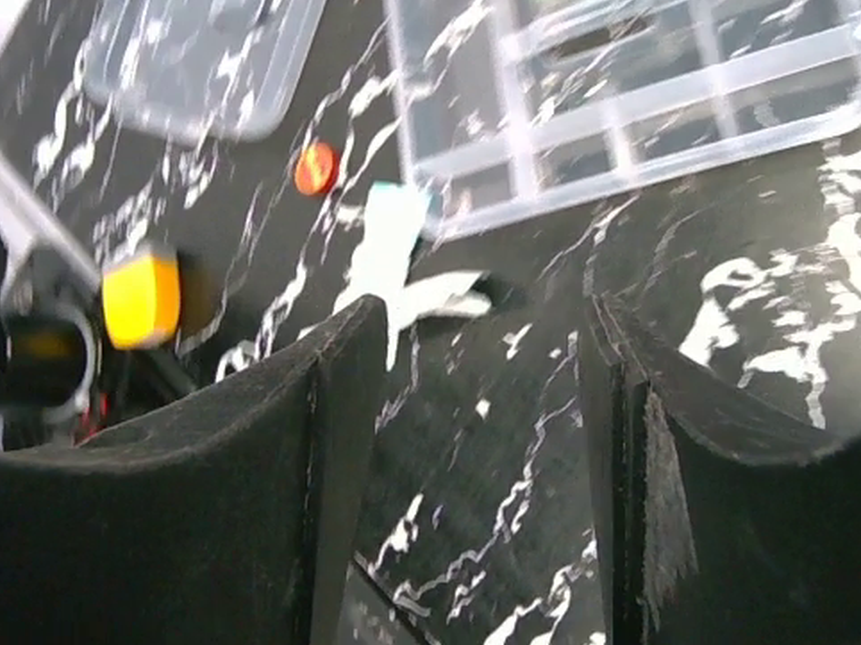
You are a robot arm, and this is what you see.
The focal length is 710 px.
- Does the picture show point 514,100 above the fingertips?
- yep
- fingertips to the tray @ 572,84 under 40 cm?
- yep
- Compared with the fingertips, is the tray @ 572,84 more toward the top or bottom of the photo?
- top
